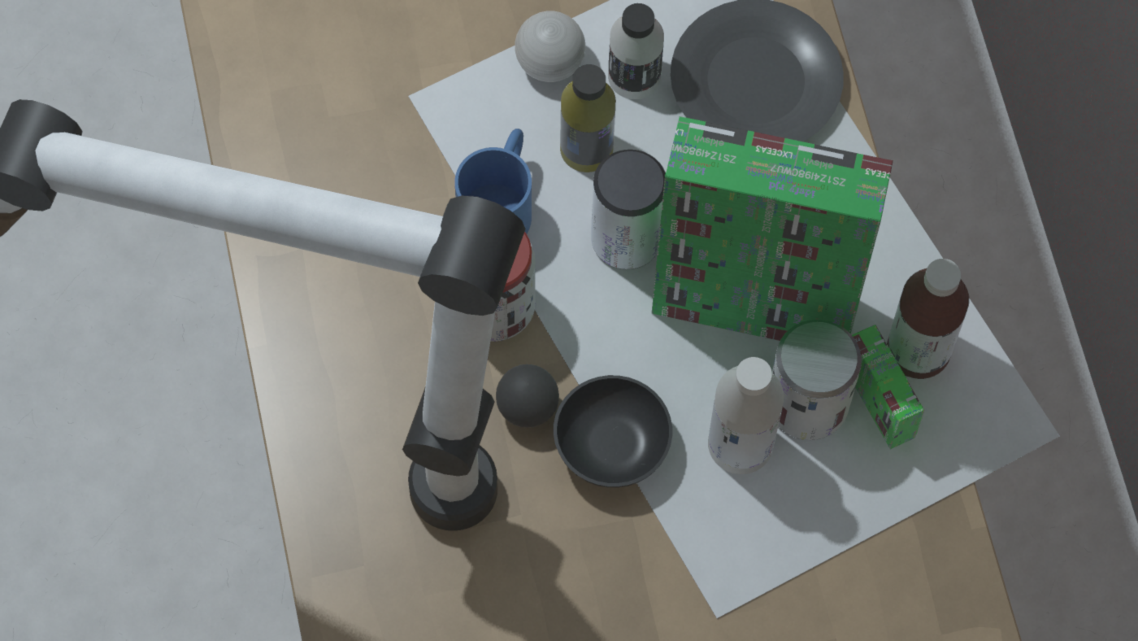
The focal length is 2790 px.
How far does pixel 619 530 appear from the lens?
8.121 ft

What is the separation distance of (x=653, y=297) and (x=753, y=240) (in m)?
0.18

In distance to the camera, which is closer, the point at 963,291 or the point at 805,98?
the point at 963,291

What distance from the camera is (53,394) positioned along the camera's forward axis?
3.21 meters

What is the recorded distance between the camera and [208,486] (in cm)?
317.3

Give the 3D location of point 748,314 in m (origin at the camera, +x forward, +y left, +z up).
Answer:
(2.508, -0.161, 0.005)

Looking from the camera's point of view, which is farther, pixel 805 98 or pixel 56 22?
pixel 56 22

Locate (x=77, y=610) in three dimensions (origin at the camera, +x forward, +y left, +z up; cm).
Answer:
(311.3, 54.7, -32.3)

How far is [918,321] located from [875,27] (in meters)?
1.05

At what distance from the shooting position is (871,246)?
2328 millimetres

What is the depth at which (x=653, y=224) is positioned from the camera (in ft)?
8.20

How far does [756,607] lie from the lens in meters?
2.45

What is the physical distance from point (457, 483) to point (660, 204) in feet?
1.01

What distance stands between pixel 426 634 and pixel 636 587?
0.19 m

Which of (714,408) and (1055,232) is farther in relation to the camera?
(1055,232)

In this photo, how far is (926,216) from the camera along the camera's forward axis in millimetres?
3317

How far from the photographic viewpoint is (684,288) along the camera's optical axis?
248.8 centimetres
